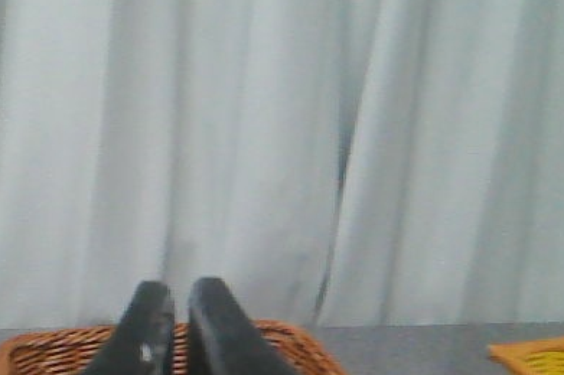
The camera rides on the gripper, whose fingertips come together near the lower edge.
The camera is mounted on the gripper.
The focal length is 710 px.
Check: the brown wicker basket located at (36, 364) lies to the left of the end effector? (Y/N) Y
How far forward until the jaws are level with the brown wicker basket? 0.333 m
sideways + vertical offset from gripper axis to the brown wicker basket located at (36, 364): left 0.098 m / down 0.243 m
